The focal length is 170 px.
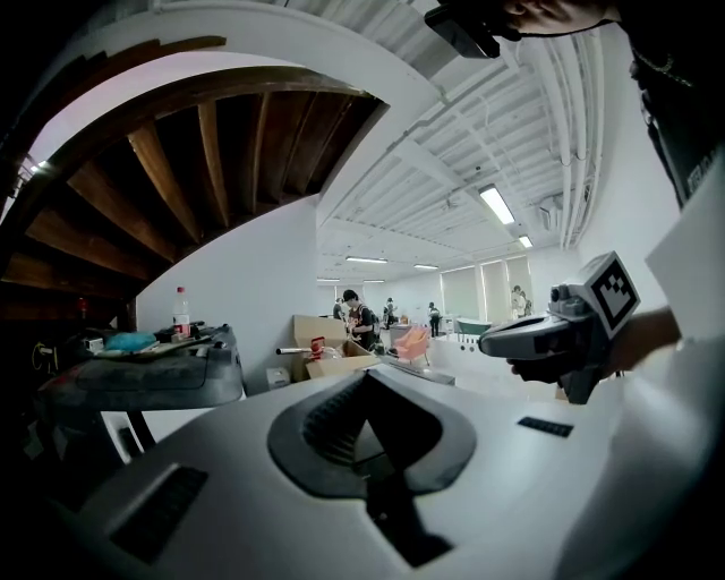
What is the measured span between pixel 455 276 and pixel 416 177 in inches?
198.20

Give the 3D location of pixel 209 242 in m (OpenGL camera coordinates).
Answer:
(-1.327, 0.397, -1.160)

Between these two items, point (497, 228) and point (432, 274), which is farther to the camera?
point (432, 274)

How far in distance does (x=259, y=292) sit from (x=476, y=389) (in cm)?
338.5

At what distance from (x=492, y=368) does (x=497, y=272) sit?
12.360ft

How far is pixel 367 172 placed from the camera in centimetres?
136.3

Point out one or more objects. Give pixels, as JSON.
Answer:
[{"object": "bottle", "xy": [180, 313]}]

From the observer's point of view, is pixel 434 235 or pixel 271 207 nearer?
pixel 271 207

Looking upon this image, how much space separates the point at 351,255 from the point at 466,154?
3470 mm

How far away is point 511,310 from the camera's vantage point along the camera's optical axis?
4.466 m

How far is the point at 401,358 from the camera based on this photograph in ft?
12.021

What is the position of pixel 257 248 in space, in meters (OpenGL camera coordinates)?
(-0.987, 0.379, -1.442)

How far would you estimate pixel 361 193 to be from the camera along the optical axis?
203.3 cm

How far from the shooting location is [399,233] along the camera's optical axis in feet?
11.116

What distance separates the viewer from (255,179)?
3.126ft

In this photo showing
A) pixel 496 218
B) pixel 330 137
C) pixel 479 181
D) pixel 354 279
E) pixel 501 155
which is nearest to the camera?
pixel 330 137

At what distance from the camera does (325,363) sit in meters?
1.036

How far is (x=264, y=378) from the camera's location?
4.556 ft
